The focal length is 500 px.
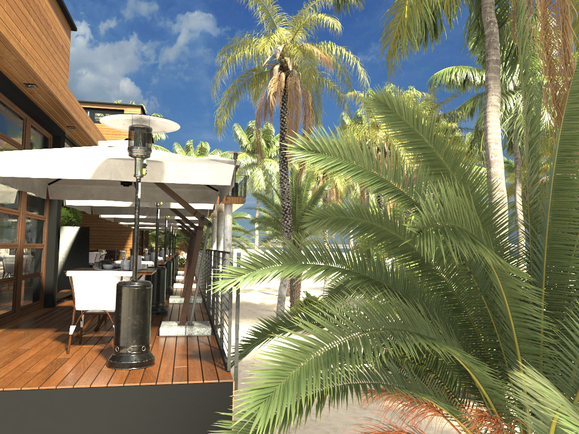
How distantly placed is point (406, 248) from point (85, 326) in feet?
12.0

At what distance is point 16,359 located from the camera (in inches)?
177

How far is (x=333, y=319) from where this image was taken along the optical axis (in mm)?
2931

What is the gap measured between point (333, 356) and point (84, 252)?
8.23 metres

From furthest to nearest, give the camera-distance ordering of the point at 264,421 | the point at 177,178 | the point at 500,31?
the point at 500,31 > the point at 177,178 > the point at 264,421

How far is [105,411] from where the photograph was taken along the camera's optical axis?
3.71m

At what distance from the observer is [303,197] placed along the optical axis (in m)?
21.8

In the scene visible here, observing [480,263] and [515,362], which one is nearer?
[515,362]

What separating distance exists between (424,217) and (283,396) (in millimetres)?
1171

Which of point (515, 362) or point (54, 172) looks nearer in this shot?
point (515, 362)

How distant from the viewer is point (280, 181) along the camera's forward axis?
851 inches

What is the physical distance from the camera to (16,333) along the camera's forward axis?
5.78m

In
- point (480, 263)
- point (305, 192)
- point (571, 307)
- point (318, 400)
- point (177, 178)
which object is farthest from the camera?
point (305, 192)

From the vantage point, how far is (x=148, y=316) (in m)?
4.35

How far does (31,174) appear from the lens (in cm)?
474

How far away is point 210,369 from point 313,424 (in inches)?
185

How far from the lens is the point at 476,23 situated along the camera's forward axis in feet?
44.3

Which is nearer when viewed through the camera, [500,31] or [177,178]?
[177,178]

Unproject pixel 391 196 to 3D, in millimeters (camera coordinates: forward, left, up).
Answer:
(3680, -749, 81)

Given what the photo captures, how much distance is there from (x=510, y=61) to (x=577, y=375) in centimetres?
1160

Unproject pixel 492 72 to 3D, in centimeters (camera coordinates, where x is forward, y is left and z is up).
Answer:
(1122, -454, 302)

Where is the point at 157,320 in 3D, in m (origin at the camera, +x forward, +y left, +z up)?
(6.96, 1.83, -1.57)

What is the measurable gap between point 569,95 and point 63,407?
13.1 ft
